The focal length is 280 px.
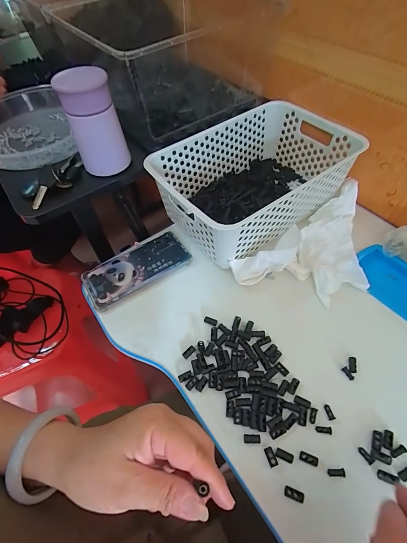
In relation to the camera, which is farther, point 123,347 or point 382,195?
point 382,195

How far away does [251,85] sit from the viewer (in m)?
0.591

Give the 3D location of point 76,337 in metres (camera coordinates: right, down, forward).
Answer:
(-0.294, 0.154, 0.644)

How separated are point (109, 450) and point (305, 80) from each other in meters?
0.683

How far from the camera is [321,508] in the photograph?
0.273 metres

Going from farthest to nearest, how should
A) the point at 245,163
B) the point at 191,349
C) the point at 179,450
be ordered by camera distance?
the point at 245,163 > the point at 191,349 > the point at 179,450

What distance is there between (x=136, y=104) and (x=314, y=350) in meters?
0.510

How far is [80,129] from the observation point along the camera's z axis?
397 mm

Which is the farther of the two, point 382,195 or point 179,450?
point 382,195

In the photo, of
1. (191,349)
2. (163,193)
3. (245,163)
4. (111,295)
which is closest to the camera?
(191,349)

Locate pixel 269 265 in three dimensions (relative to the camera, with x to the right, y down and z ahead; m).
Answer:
(0.097, -0.009, 0.412)

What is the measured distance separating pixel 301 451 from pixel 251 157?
20.66 inches

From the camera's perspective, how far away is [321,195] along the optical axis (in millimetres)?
475

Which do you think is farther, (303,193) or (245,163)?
(245,163)

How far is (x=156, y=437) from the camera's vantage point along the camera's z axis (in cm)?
19.8

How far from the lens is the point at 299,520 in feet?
0.883

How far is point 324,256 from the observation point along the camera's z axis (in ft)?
1.436

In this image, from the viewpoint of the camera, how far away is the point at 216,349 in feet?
1.211

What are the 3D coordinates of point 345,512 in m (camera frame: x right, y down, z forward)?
(0.138, 0.233, 0.270)

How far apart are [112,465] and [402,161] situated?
1.784 feet

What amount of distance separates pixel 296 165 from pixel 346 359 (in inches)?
15.85

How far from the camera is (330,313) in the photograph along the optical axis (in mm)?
398

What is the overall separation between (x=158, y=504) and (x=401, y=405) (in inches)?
11.71
